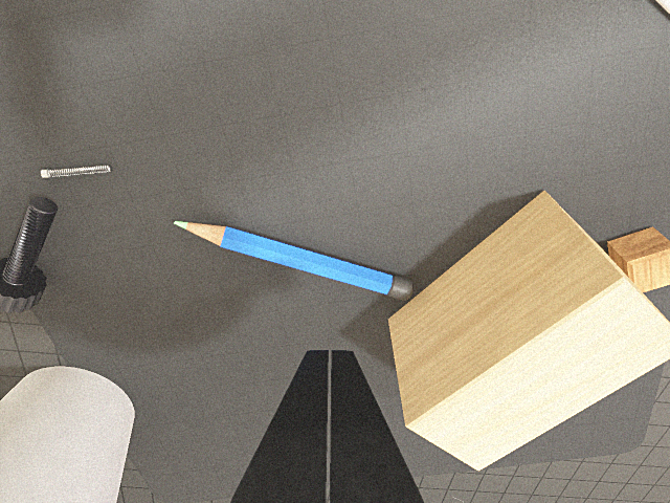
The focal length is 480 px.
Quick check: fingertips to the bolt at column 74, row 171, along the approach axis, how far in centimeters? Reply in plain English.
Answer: The along-axis distance from the fingertips to the bolt at column 74, row 171 works out to 6.5 centimetres.
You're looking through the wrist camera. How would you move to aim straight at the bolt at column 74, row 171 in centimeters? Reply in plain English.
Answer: To face the bolt at column 74, row 171 head-on, the hand should translate 10.1 centimetres left and 3.8 centimetres up.
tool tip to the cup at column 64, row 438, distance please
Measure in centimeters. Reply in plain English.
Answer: The gap from the gripper tips to the cup at column 64, row 438 is around 14.4 centimetres.
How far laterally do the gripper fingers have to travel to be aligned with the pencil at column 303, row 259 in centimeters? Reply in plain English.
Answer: The horizontal offset in the image from the tool tip to the pencil at column 303, row 259 is 1.2 centimetres left.
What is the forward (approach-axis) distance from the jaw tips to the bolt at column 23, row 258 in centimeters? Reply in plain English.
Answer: Along where the gripper points, the separation between its tips and the bolt at column 23, row 258 is 5.3 centimetres.
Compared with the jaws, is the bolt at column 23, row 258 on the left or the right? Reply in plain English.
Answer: Measured against the claw, the bolt at column 23, row 258 lies left.
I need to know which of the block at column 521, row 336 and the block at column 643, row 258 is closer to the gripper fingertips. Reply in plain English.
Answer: For the block at column 521, row 336 versus the block at column 643, row 258, the item nearer the tool tip is the block at column 521, row 336.
